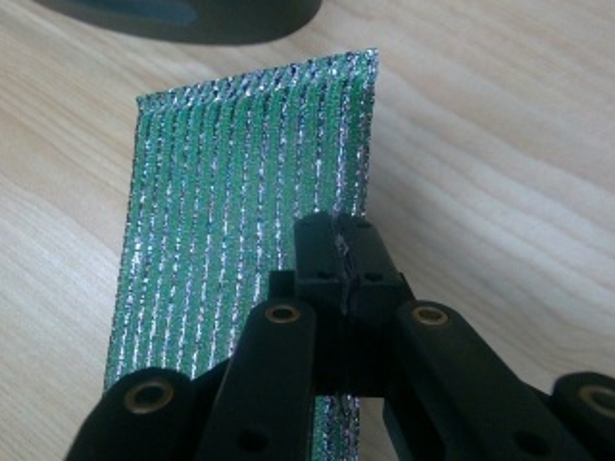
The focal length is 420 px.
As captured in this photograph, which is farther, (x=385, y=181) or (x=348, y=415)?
(x=385, y=181)

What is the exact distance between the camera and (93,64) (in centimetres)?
17.9

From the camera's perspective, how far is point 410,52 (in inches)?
6.82

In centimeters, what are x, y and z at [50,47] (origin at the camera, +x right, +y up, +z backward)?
(-11.5, 8.2, -18.1)

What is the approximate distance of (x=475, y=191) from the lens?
0.536ft

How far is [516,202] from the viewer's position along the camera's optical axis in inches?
6.38

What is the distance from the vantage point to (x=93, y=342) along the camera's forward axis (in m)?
0.160

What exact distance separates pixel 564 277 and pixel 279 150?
0.377ft

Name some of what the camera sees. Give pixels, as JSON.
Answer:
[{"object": "corner shelf", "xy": [181, 16]}]

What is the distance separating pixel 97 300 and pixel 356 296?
0.412 ft

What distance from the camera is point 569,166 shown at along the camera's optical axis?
0.163m

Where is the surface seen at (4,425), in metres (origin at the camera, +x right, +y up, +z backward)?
(-0.118, -0.076, -0.156)

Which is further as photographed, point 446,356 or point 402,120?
point 402,120

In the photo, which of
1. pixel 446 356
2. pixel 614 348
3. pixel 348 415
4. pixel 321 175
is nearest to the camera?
pixel 446 356

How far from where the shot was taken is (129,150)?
172 millimetres

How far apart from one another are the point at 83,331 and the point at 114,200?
2.11 inches

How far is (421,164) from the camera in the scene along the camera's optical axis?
0.166 metres
